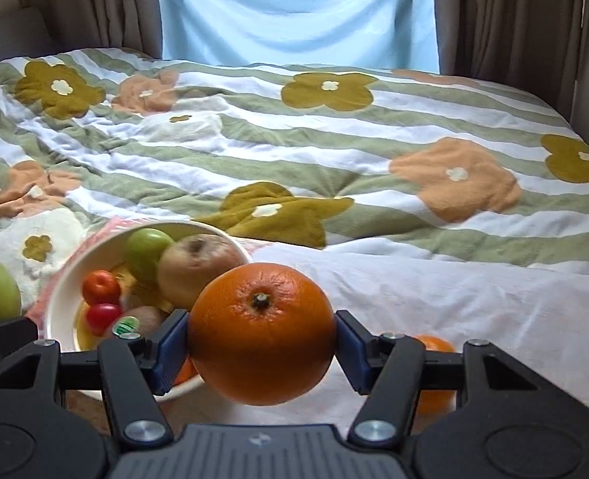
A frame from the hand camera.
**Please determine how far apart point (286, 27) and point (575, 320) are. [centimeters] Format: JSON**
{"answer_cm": 142.5}

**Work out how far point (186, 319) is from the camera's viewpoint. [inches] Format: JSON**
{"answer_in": 4.9}

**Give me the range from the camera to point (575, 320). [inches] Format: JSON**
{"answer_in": 12.0}

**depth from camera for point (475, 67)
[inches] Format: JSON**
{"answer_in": 48.2}

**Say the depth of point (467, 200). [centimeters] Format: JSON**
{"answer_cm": 71.2}

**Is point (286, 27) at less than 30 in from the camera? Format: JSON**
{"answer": false}

